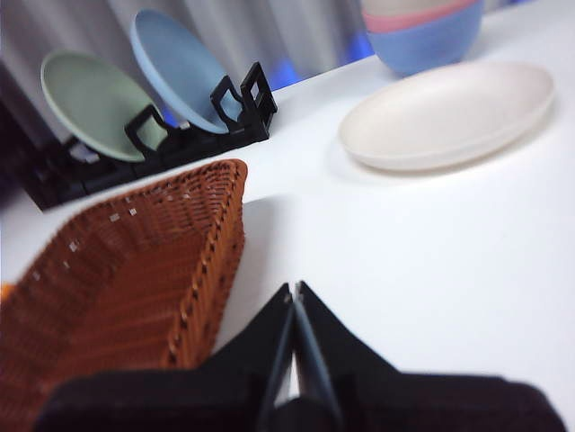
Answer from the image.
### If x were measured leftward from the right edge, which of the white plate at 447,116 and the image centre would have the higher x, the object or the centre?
the centre

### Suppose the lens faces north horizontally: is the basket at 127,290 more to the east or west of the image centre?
west

